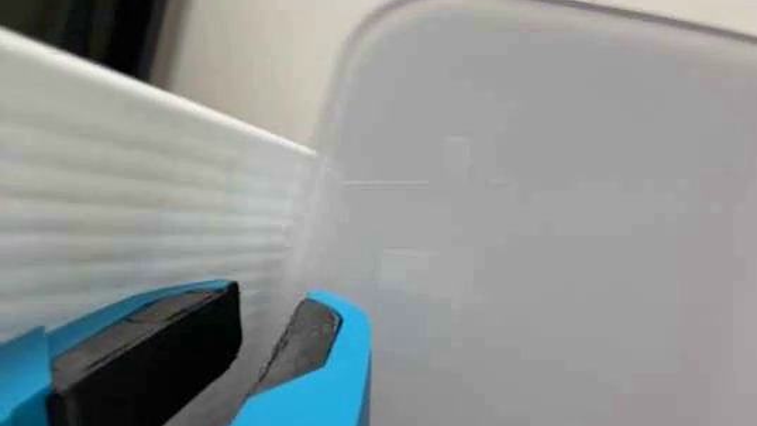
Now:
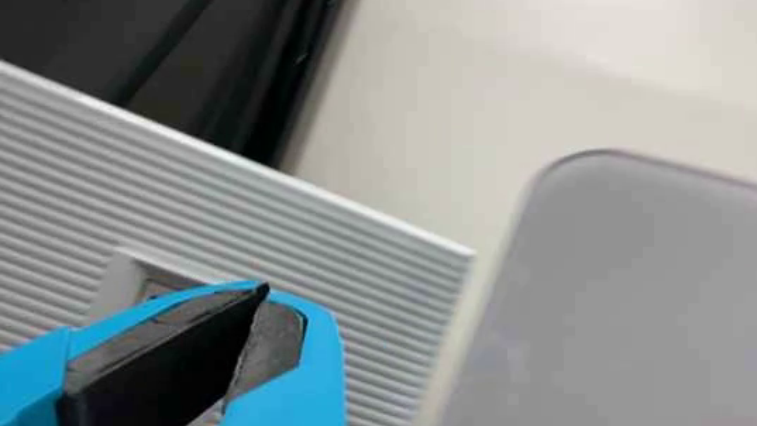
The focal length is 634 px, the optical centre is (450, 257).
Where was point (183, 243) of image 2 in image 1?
out of view
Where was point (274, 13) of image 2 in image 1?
out of view
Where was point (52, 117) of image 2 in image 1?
out of view
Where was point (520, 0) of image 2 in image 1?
out of view
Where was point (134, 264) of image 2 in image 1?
out of view
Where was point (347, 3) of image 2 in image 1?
out of view
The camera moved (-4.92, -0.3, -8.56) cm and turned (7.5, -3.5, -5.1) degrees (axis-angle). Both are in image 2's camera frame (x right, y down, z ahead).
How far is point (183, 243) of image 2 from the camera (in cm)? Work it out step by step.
In image 1: out of view, so can't triangulate
Depth by eye: about 39.0 cm
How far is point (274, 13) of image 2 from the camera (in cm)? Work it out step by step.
In image 1: out of view, so can't triangulate
Depth by eye: about 74.5 cm
